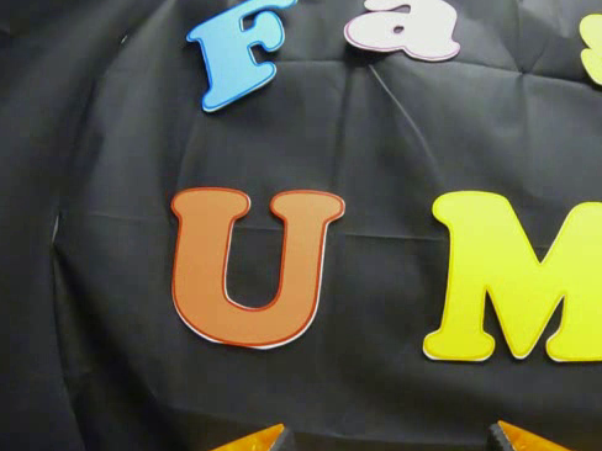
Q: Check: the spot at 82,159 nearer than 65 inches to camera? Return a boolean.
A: true
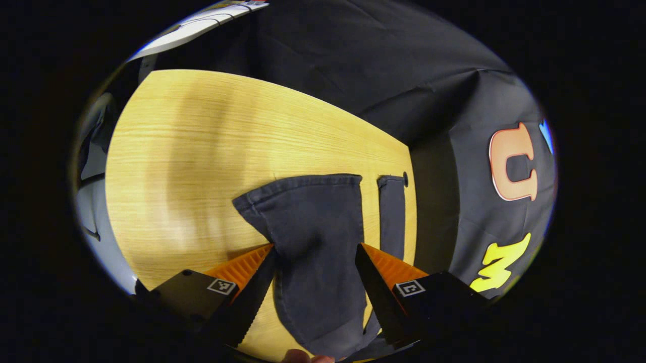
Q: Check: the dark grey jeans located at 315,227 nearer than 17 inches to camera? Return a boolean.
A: true
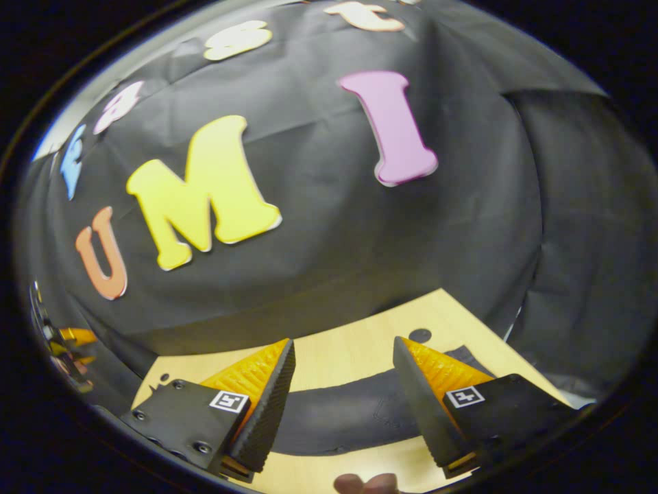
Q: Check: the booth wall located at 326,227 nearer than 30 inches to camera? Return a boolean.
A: true
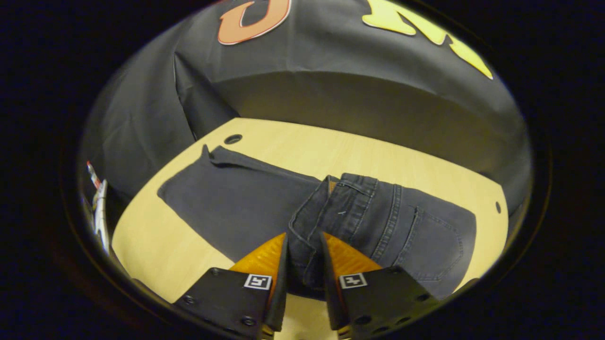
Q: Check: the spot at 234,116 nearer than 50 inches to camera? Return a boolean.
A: true
